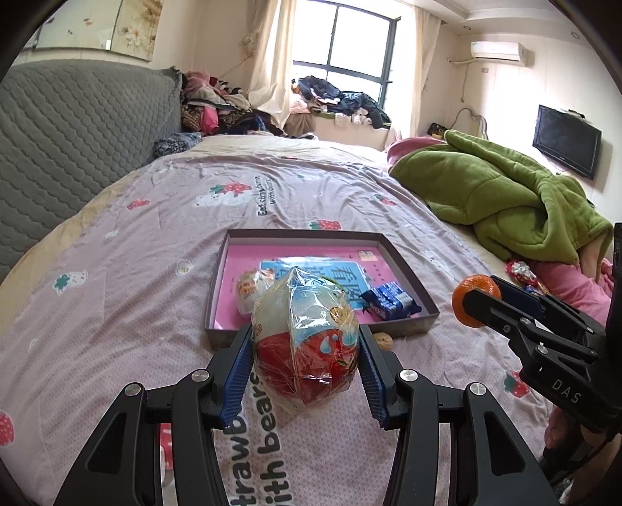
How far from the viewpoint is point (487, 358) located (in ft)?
0.833

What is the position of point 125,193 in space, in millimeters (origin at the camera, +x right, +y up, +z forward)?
(-537, 218, 536)

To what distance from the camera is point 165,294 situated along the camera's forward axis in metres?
0.295

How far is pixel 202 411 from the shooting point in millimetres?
61

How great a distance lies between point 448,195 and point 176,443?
0.864 meters

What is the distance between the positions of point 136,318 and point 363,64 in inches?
151.80

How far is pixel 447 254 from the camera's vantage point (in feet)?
1.615

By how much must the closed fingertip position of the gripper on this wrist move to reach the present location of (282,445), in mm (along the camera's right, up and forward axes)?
(-22, -124, 41)

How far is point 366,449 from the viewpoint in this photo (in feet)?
0.565

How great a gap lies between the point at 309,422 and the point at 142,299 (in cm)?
26.9

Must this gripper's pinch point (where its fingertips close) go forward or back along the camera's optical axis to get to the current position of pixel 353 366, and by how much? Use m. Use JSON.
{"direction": "back", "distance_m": 0.036}

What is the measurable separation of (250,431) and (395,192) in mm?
762

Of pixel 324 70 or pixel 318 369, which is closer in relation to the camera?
pixel 318 369

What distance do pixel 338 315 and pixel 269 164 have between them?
852 mm

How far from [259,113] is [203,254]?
2.111m

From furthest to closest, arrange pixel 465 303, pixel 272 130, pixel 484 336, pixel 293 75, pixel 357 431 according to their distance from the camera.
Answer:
pixel 293 75, pixel 272 130, pixel 484 336, pixel 357 431, pixel 465 303

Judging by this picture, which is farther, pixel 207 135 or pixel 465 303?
pixel 207 135

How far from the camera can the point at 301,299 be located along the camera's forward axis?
3.85 inches

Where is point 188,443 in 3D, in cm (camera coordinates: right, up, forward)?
(-3.1, -4.6, 4.4)

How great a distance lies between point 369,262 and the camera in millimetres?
422

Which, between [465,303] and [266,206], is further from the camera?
[266,206]

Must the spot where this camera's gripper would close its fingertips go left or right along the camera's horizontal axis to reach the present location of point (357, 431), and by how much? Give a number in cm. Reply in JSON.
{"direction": "right", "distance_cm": 4.8}

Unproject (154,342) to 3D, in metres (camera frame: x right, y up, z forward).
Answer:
(-0.184, -0.091, 0.238)

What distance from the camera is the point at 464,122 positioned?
2.298 m

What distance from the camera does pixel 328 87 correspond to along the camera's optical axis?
249.2 cm

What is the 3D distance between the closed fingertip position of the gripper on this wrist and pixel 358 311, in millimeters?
205

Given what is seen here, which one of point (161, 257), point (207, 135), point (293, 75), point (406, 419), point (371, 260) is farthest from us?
point (293, 75)
